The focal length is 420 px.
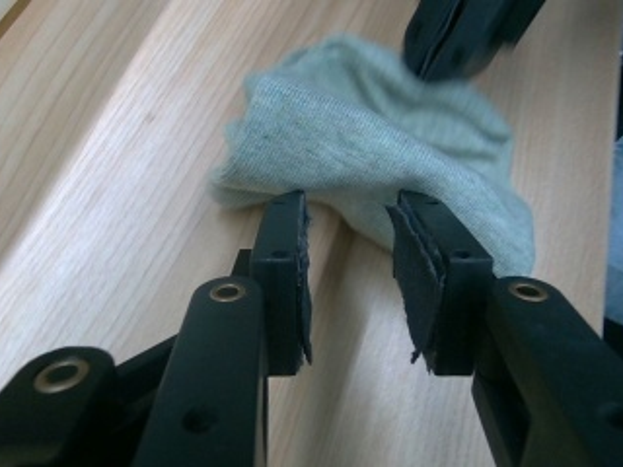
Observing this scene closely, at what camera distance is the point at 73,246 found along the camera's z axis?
0.406 ft

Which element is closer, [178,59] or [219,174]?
[219,174]

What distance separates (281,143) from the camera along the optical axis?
0.331ft

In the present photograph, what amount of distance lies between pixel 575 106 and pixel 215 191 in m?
0.14

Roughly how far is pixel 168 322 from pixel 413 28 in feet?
0.35

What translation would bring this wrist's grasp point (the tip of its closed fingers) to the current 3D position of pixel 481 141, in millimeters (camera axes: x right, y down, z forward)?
(39, -30, 14)

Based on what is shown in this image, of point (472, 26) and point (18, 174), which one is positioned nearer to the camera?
point (472, 26)

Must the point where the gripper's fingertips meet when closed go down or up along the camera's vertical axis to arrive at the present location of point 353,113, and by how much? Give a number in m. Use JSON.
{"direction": "up", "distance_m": 0.030}

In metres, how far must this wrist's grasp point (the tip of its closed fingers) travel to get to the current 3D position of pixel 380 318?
0.03

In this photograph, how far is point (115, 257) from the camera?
0.12 meters

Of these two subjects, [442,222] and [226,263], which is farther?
[226,263]

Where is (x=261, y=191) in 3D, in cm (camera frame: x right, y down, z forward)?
(-1.3, -1.1, 11.2)

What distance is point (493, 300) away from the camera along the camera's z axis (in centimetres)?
7.1

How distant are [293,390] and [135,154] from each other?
87 mm

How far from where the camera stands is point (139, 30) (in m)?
0.15

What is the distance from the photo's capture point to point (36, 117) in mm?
136

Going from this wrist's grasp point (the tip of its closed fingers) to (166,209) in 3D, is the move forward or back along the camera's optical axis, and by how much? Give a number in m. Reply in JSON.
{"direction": "forward", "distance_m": 0.019}

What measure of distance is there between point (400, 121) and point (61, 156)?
4.15 inches

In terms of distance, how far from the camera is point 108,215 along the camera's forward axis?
5.03 inches

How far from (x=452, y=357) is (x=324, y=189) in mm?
50

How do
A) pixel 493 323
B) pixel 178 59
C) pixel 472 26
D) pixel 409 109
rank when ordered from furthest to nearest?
pixel 178 59
pixel 409 109
pixel 472 26
pixel 493 323

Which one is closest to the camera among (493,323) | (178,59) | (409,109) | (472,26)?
(493,323)

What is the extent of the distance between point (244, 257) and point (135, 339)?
0.146 feet

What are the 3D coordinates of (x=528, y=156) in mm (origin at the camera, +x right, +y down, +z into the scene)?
(79, -28, 151)

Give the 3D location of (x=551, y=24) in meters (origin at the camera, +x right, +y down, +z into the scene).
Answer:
(0.102, -0.089, 0.175)

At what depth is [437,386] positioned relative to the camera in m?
0.12

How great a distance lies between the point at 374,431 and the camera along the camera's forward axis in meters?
0.12
